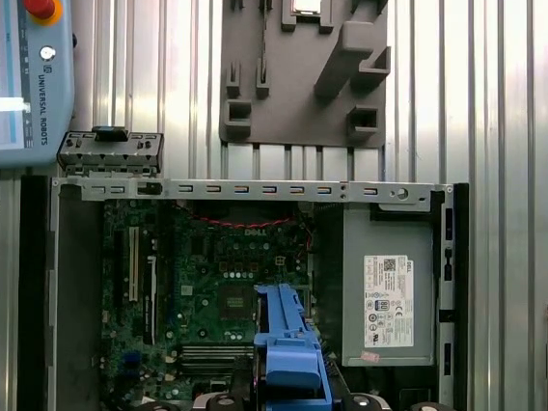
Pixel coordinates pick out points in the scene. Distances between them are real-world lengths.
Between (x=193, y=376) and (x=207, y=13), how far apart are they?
1.457 feet

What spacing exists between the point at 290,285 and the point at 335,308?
112 millimetres

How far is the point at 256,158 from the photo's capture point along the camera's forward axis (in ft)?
1.58

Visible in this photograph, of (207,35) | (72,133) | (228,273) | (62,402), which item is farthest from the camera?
(207,35)

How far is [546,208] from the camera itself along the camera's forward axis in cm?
50.0

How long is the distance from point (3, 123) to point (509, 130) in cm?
61.9

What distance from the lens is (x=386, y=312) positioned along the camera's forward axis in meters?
0.32

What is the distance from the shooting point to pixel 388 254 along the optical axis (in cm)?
32.3

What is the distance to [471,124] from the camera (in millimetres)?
499

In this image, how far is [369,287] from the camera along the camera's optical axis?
0.32 metres

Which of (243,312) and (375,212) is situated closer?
(375,212)

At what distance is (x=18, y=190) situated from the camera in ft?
1.50

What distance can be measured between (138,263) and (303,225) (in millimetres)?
198

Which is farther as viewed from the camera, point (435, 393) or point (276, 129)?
point (276, 129)

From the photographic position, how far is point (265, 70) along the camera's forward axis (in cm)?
45.8

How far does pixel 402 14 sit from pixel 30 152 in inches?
19.09

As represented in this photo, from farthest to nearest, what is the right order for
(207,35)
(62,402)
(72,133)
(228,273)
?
(207,35), (228,273), (72,133), (62,402)

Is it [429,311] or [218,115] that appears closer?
[429,311]

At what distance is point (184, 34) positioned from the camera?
479mm

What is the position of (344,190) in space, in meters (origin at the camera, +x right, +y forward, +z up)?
(0.057, 0.308, 0.012)

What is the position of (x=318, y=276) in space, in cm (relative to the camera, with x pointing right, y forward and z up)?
(5.1, 43.3, -8.1)

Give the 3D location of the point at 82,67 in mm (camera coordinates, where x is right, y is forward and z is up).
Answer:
(-236, 468, 171)

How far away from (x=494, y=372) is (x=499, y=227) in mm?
188
